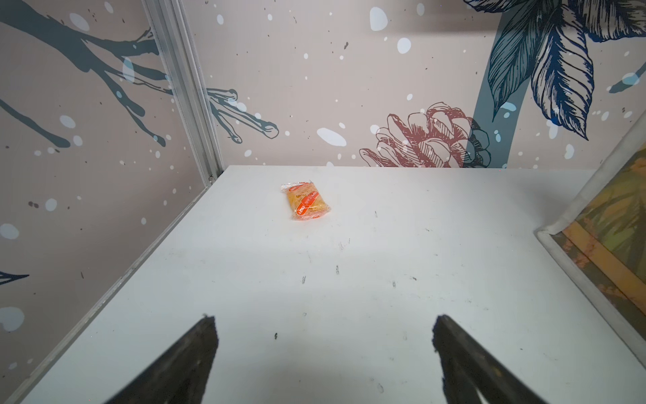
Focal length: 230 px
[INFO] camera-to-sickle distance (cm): not in view
